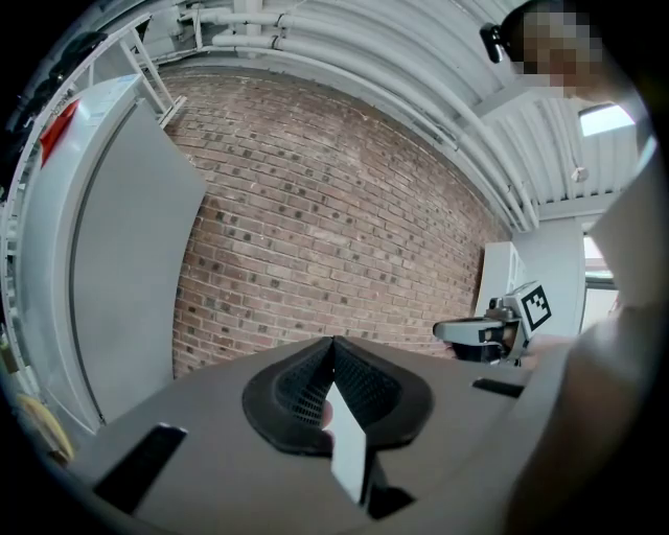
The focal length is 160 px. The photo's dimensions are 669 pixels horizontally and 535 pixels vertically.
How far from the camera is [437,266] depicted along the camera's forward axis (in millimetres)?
1037

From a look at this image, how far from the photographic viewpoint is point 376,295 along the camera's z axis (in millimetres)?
881

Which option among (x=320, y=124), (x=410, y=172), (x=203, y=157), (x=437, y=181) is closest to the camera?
(x=203, y=157)

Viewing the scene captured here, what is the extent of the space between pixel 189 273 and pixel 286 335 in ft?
1.863

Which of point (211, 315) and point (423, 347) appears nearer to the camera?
point (211, 315)

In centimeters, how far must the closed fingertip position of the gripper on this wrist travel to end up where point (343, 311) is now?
74.2

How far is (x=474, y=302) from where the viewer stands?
1230 millimetres

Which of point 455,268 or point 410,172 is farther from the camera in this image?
point 455,268

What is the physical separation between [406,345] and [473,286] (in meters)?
0.942

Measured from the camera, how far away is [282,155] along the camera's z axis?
2.343ft

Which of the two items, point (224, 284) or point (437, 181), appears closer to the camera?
point (224, 284)

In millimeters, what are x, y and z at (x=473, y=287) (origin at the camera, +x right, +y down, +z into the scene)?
(1340, 226, 1215)

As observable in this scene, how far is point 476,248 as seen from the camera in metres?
1.233

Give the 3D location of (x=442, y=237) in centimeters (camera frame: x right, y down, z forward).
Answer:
(83.4, -20.4, 105.5)

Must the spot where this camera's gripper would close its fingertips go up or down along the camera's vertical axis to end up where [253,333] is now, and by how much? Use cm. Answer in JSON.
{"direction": "down", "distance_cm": 28.8}

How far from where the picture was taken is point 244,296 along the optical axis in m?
0.678

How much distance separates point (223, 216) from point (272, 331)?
1.989 ft

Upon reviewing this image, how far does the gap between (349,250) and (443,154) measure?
137.2cm

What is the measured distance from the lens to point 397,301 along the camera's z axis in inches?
36.50

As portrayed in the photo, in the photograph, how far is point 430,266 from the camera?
3.317 feet

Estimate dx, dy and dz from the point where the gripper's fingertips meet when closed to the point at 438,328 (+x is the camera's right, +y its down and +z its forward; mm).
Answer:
(159, 49, 104)

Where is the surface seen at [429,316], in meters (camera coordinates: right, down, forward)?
(0.700, 0.379, 1.020)

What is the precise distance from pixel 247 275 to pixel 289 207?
0.383 meters

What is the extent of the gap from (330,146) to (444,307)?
4.566 feet

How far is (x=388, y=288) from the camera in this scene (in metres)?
0.905

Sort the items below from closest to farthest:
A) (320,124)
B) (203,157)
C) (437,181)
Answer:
(203,157) → (320,124) → (437,181)

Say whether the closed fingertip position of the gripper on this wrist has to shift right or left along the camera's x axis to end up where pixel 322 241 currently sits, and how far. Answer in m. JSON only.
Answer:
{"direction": "left", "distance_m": 0.063}
